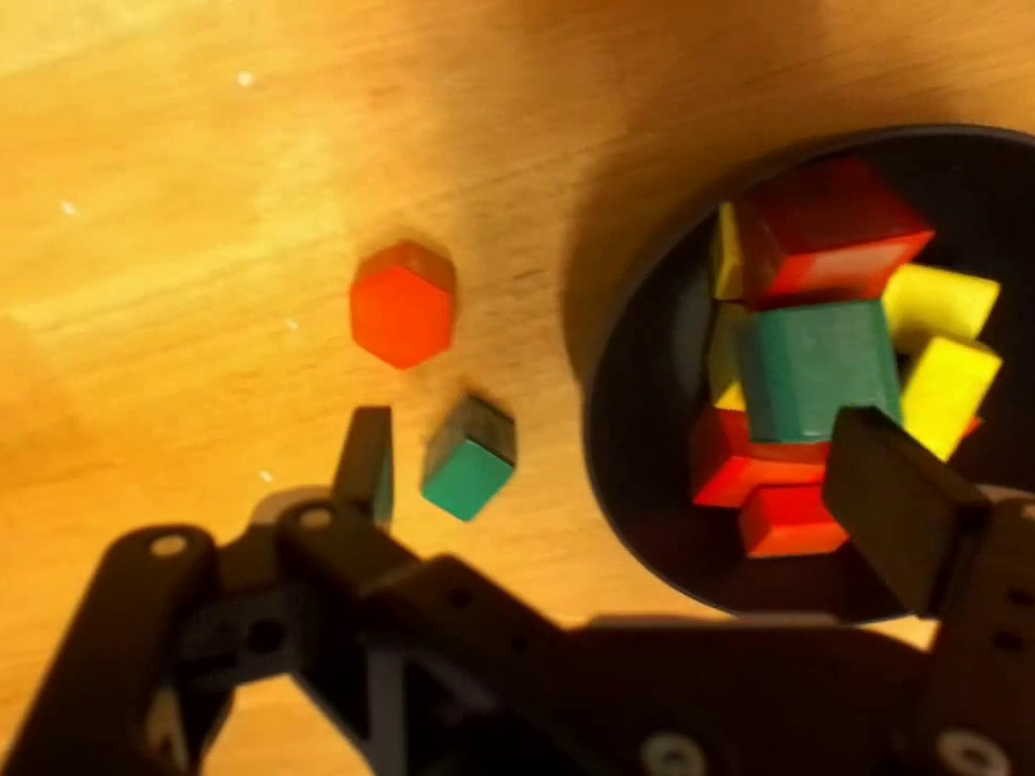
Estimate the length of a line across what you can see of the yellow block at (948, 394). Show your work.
Actual span: about 2.2 cm
Edge pixels: (908, 374), (976, 409)
Span in pixels = sqrt((976 - 908)^2 + (409 - 374)^2) = 76 px
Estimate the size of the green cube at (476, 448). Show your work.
Actual span: about 4.4 cm
Edge pixels: (441, 508), (499, 412)
Span in pixels = sqrt((499 - 441)^2 + (508 - 412)^2) = 112 px
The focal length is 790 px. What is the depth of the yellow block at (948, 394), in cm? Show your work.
Depth = focal length * actual span / span in pixels = 790 * 2.2 / 76 = 22.9 cm
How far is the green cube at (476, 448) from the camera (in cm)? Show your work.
Depth = focal length * actual span / span in pixels = 790 * 4.4 / 112 = 31.0 cm
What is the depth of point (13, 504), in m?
0.347
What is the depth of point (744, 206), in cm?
24.1
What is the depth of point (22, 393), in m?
0.322
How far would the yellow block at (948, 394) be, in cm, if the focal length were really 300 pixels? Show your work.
Depth = focal length * actual span / span in pixels = 300 * 2.2 / 76 = 8.7 cm
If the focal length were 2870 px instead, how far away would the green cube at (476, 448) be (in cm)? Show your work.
Depth = focal length * actual span / span in pixels = 2870 * 4.4 / 112 = 112.8 cm
